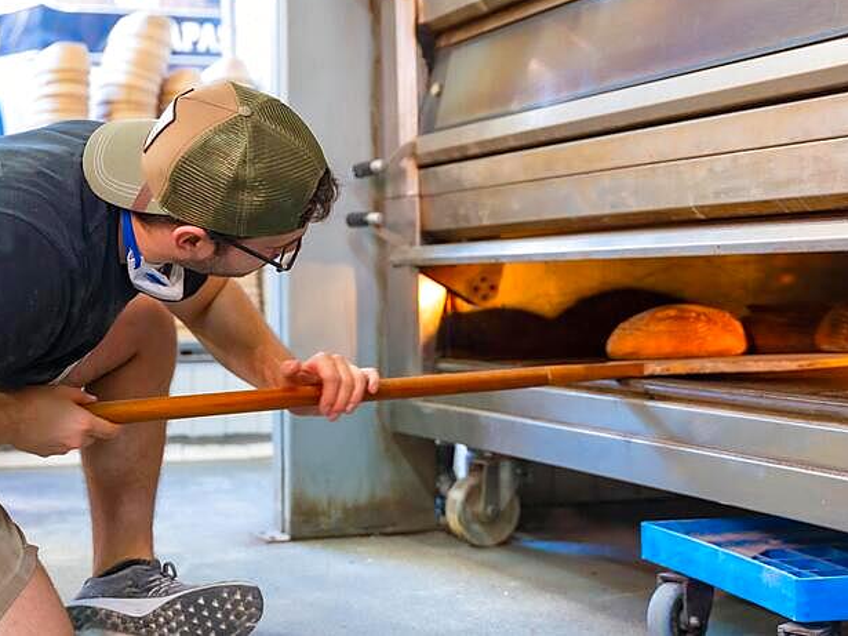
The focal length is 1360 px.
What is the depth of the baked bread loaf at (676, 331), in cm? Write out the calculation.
Edges: (605, 342), (747, 337)
Actual size: about 26.3 cm
Size in pixels = sqrt((747 - 605)^2 + (342 - 337)^2) = 142 px
Depth = focal length * actual size / size in pixels = 1360 * 26.3 / 142 = 251.9 cm
